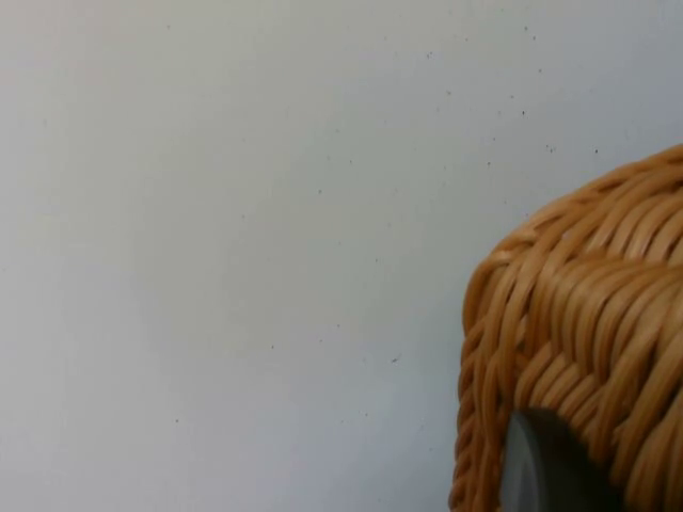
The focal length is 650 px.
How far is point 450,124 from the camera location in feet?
0.931

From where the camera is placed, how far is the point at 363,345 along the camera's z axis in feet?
0.951

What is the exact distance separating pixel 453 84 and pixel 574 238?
0.549ft

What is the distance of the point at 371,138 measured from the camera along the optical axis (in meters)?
0.266

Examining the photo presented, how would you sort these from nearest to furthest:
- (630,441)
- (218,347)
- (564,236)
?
1. (630,441)
2. (564,236)
3. (218,347)

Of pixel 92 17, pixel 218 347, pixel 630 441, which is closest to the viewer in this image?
pixel 630 441

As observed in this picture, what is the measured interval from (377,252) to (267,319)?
0.185ft

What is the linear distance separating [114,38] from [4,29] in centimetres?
3.1

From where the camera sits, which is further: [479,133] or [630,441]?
[479,133]

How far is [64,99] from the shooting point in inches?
8.09

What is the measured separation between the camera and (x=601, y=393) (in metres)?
0.110

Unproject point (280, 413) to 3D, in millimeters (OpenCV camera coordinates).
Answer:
(-28, 61, 275)

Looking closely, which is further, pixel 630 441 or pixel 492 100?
pixel 492 100

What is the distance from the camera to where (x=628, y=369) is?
4.05 inches

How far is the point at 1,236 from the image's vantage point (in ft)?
0.674

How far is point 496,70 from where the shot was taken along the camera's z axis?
0.289 metres

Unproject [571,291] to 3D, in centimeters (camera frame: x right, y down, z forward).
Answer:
(4.0, 0.4, 11.7)

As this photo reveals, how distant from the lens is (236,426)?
265 millimetres

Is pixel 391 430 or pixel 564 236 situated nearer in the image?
pixel 564 236

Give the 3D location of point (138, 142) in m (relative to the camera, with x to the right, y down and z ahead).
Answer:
(-0.069, -0.042, 0.220)

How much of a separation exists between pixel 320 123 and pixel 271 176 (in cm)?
2.9

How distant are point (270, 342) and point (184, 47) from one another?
0.116 metres

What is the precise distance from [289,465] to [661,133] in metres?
0.260
